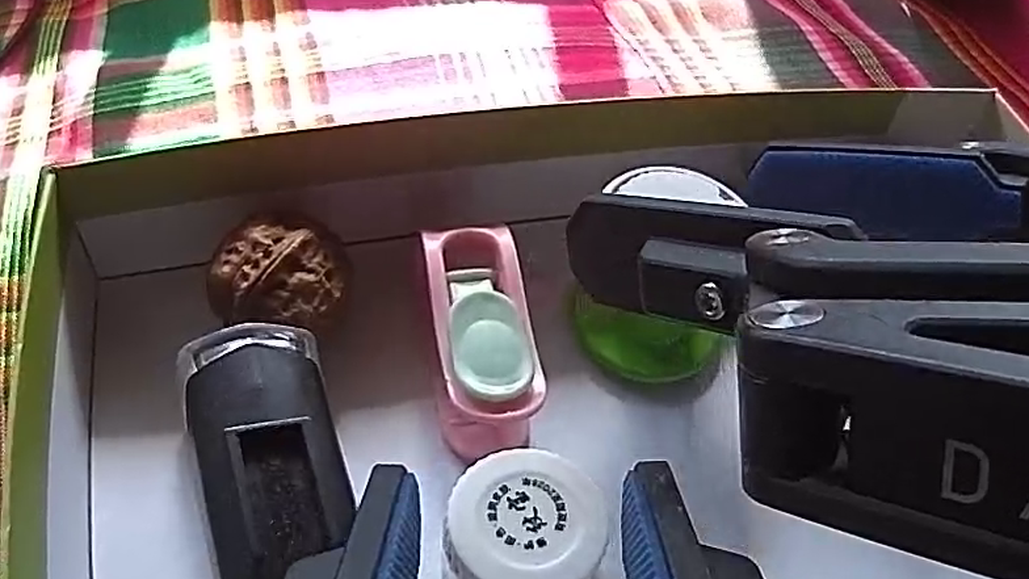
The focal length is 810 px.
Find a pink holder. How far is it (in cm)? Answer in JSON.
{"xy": [477, 423], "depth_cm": 14.2}
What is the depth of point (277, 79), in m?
0.21
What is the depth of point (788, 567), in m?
0.14
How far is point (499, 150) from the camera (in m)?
0.17
